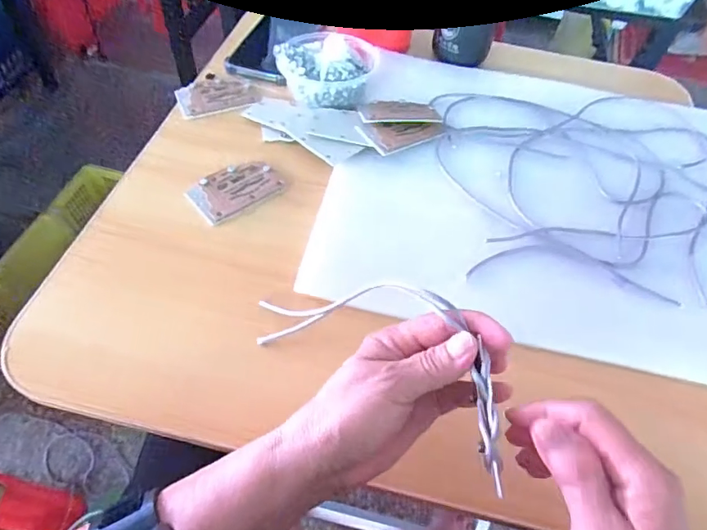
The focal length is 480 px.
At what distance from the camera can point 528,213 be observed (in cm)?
45.6

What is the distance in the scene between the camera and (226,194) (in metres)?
0.46

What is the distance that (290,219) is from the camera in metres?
0.43

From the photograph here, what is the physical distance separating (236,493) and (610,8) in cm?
78.4

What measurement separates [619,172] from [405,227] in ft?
0.80

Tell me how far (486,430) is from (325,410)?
0.287ft

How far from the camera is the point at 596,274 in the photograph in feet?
1.37

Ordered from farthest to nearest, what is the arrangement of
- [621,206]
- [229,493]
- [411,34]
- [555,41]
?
[555,41] → [411,34] → [621,206] → [229,493]

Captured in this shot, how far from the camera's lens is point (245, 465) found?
0.26 metres

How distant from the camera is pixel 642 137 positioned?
20.97 inches

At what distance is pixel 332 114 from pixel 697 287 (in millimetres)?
381

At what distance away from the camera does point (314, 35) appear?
1.698 feet

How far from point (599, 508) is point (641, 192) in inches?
14.39

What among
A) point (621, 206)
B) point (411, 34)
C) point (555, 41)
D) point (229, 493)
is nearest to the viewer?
point (229, 493)

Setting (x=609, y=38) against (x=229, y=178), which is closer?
(x=229, y=178)

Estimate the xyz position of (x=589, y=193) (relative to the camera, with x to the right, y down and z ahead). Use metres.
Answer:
(0.234, -0.071, 0.475)

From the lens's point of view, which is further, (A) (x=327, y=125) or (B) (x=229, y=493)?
(A) (x=327, y=125)

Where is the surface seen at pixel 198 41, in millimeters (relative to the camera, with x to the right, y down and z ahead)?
(-322, -465, 994)

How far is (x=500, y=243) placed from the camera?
0.42m

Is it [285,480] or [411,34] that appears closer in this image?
[285,480]

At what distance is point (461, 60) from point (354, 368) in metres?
0.48

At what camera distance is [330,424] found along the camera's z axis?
0.25m

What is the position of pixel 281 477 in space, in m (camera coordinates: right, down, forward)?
(-0.038, 0.114, 0.257)
